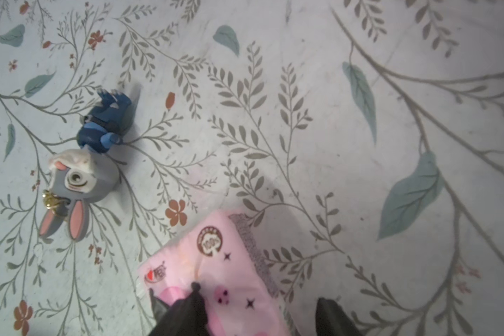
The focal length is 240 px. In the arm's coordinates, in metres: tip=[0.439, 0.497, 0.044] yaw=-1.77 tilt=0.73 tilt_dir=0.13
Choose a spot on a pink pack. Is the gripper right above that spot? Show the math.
Pink pack: pixel (234, 262)
Where the gripper would land: (255, 314)
Offset right in the image ≈ -0.005 m
Offset up in the image ≈ 0.020 m
Image right, in the arm's axes = (cos(yaw), sin(yaw)) = (cos(-1.77), sin(-1.77)) = (-0.198, -0.980)
Image up, in the arm's axes = (-sin(yaw), cos(yaw)) = (0.980, -0.198)
Move = offset right × image right + offset up × image up = -0.005 × (-0.198, -0.980) + 0.020 × (0.980, -0.198) = (0.021, 0.001) m
New position = tip + move = (0.439, 0.497) + (0.021, 0.001) = (0.460, 0.498) m
Distance to move = √(0.021² + 0.001²) = 0.021 m
Lined up (within 0.02 m)? 0.021 ≥ 0.02, so no
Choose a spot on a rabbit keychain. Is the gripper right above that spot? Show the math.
Rabbit keychain: pixel (80, 170)
Where the gripper would land: (255, 314)
Offset right in the image ≈ -0.091 m
Offset up in the image ≈ 0.059 m
Image right, in the arm's axes = (cos(yaw), sin(yaw)) = (cos(-1.77), sin(-1.77)) = (-0.198, -0.980)
Image up, in the arm's axes = (-sin(yaw), cos(yaw)) = (0.980, -0.198)
Move = offset right × image right + offset up × image up = -0.091 × (-0.198, -0.980) + 0.059 × (0.980, -0.198) = (0.076, 0.077) m
New position = tip + move = (0.439, 0.497) + (0.076, 0.077) = (0.515, 0.574) m
Distance to move = √(0.076² + 0.077²) = 0.108 m
Lined up (within 0.02 m)? 0.108 ≥ 0.02, so no
